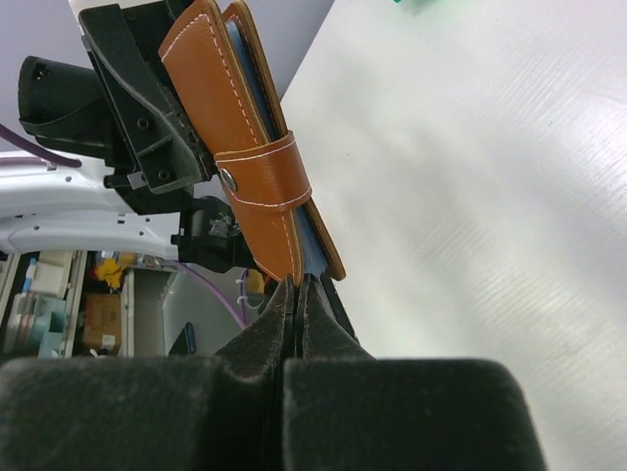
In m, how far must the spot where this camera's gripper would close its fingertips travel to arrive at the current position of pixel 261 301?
0.46

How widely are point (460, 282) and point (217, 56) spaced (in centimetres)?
25.8

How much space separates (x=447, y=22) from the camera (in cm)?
38.1

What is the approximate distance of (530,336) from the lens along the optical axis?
0.26 meters

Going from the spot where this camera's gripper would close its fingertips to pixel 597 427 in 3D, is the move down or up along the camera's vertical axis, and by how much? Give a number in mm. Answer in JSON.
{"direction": "down", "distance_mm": 91}

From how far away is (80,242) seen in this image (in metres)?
0.45

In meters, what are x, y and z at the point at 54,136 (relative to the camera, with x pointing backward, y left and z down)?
(-0.266, 0.183, -0.070)

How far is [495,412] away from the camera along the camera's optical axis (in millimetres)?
31

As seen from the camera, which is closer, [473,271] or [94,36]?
[94,36]

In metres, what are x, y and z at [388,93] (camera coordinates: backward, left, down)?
(-0.434, -0.082, -0.163)

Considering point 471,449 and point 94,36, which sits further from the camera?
point 94,36

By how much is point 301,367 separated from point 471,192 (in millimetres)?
319

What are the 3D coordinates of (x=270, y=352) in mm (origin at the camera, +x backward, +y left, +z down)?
(-80, 9, 24)

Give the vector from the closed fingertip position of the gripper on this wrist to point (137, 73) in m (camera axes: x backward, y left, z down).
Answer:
(-0.043, 0.084, -0.103)

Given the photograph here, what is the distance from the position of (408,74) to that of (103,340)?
2394 mm

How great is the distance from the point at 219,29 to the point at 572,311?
0.26 metres

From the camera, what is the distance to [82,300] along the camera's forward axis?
7.736 feet

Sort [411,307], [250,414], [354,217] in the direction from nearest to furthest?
[250,414] → [411,307] → [354,217]

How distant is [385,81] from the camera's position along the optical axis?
443 mm

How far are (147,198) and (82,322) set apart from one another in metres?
2.33

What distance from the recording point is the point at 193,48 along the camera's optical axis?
0.437 feet

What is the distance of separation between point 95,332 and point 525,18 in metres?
2.54

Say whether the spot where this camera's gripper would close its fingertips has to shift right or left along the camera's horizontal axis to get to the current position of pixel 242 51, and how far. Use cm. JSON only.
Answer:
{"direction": "left", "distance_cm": 1.9}

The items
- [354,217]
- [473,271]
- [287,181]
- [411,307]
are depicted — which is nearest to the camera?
[287,181]

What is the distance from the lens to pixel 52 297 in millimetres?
2241

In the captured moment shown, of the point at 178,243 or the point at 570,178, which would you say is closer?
the point at 570,178

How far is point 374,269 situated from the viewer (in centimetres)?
39.9
